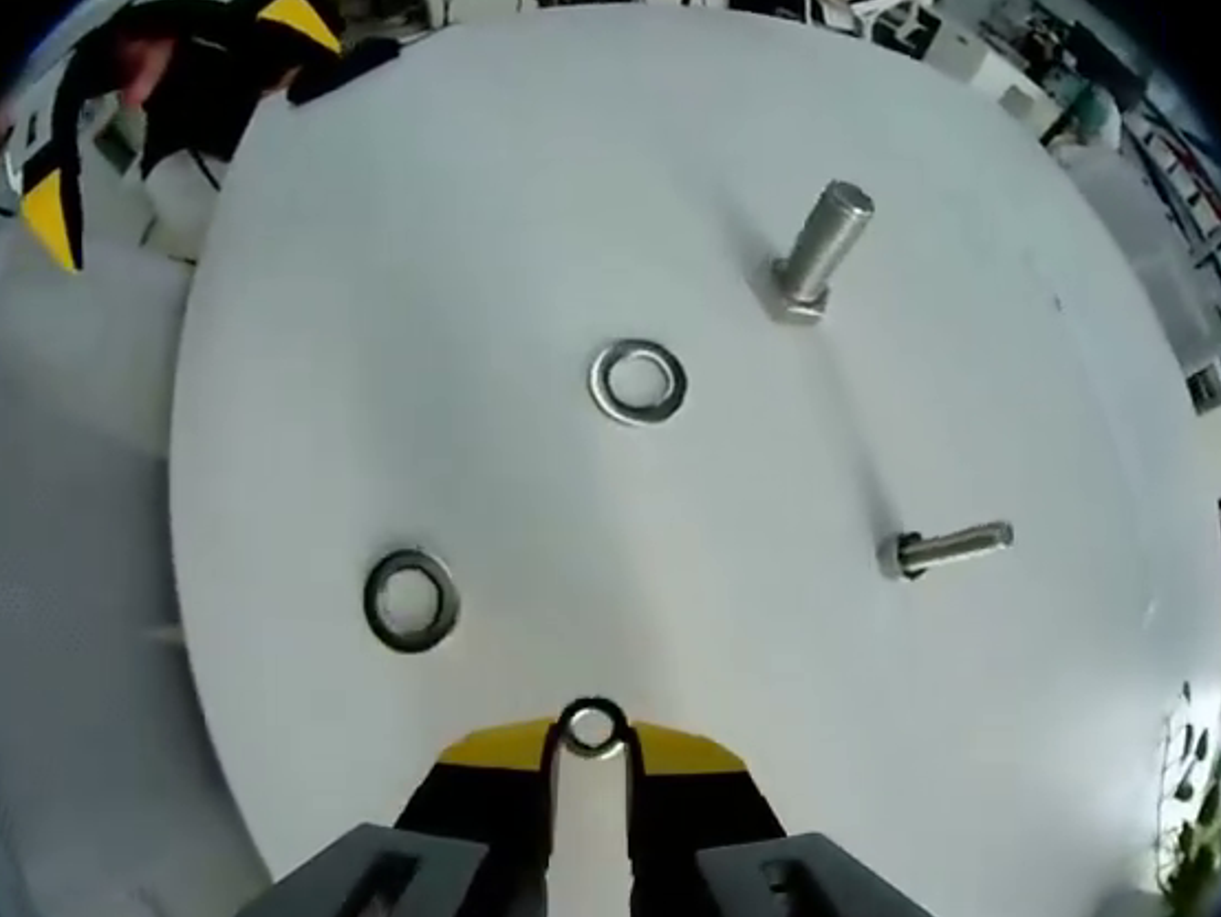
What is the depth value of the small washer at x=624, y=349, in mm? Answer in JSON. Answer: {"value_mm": 163}
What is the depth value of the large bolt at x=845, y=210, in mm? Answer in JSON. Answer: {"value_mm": 107}
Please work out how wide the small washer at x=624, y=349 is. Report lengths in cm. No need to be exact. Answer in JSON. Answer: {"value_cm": 4}
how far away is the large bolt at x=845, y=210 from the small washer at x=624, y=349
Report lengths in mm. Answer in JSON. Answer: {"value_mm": 96}
